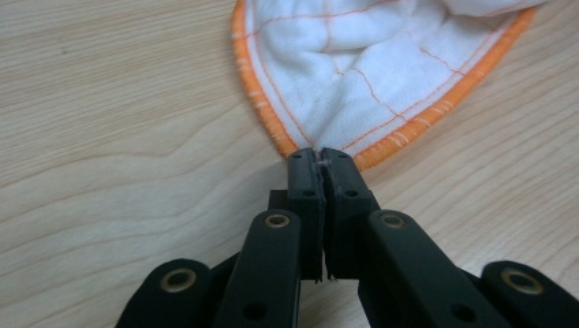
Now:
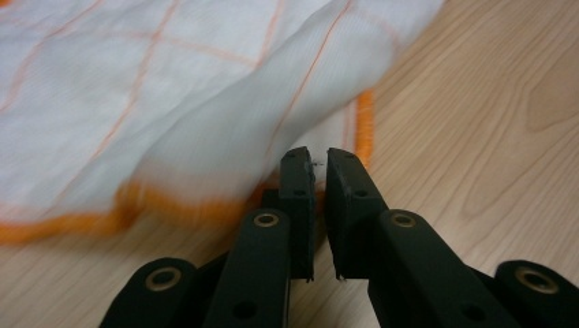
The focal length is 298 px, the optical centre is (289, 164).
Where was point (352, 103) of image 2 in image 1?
moved
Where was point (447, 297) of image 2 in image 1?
on the gripper
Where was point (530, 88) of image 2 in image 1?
out of view
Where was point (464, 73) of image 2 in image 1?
out of view
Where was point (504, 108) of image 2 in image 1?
out of view
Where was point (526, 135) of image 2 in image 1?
out of view
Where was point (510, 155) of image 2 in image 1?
out of view
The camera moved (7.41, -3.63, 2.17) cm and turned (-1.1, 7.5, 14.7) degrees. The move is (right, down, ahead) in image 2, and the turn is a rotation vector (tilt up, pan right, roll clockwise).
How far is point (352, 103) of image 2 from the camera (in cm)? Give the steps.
Same point in image 1: it moved, so can't triangulate
Depth by eye ≈ 12.1 cm
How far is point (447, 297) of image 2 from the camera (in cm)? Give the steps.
Same point in image 1: it moves with the camera, so can't triangulate
Depth by eye ≈ 4.9 cm
